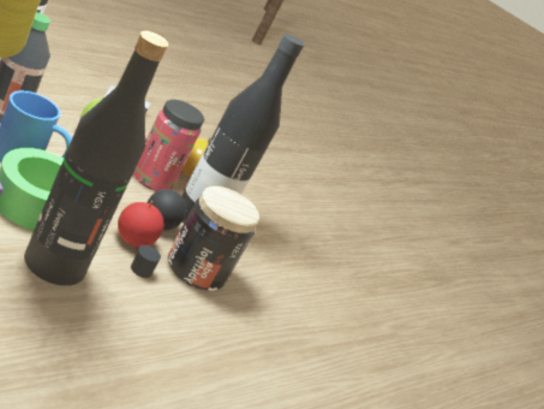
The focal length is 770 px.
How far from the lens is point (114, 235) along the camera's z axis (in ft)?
3.245

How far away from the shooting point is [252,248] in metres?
1.134

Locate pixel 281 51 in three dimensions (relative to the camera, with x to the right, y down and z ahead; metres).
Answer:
(0.012, -0.199, 0.996)

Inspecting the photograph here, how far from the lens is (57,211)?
2.667 ft

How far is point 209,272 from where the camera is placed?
0.964m

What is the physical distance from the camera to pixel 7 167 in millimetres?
907

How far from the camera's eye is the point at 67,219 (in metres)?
0.811

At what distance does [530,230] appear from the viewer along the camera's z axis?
5.878 feet

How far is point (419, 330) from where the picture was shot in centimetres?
117.5

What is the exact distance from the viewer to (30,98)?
3.336 ft

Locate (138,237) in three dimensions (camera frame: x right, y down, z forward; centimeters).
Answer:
(-16.9, 4.2, 96.2)
